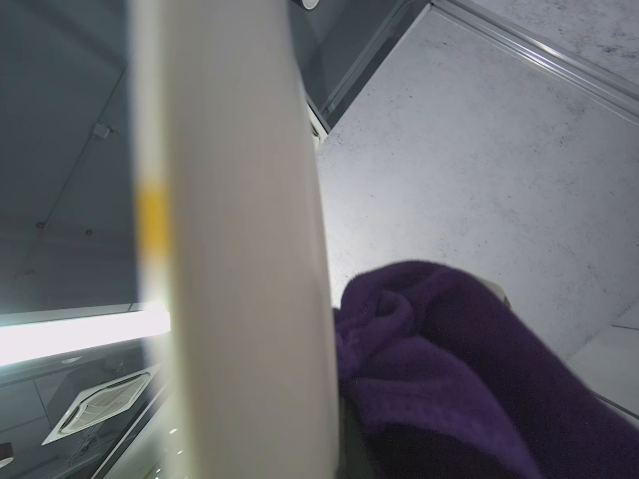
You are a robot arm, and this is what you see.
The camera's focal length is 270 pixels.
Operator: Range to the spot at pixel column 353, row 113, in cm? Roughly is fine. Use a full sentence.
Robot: The spot at pixel column 353, row 113 is at a depth of 66 cm.
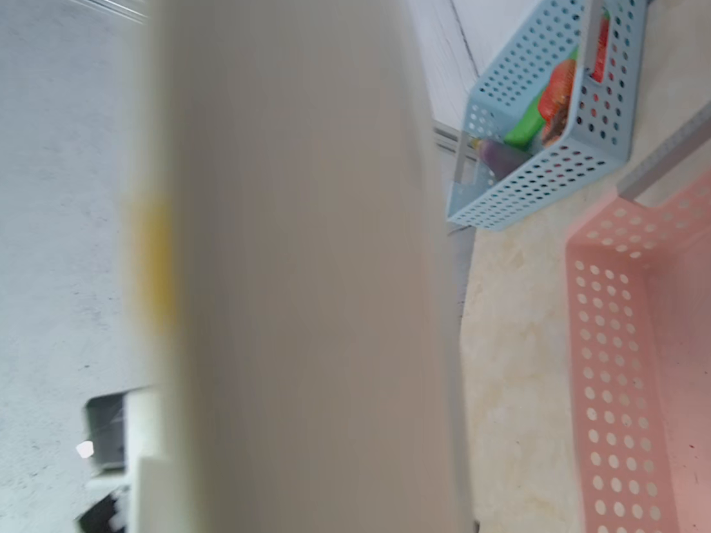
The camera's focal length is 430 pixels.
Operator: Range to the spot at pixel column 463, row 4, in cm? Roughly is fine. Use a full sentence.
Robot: The spot at pixel column 463, row 4 is at a depth of 54 cm.
